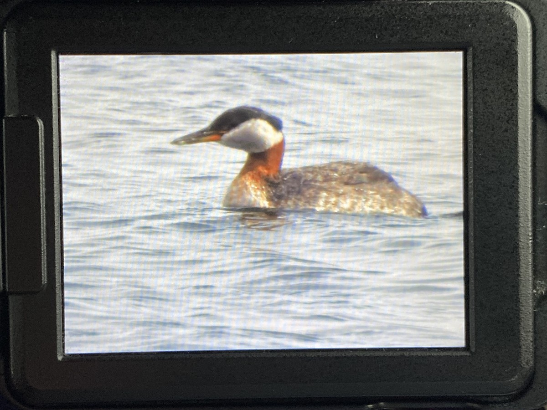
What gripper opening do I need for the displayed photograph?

In reality, the displayed photograph is 6cm wide.

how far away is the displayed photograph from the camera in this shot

The distance from the camera to the displayed photograph is 14cm.

